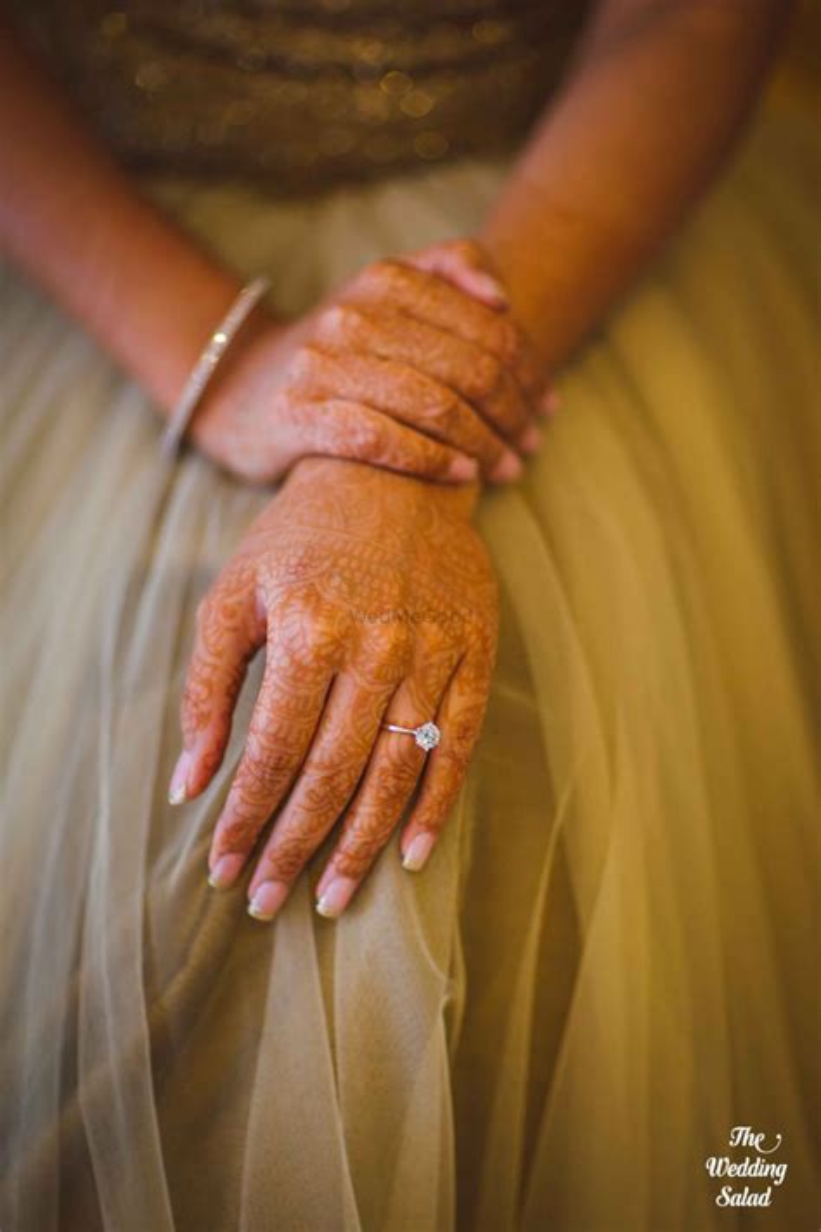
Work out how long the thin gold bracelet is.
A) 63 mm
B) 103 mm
A
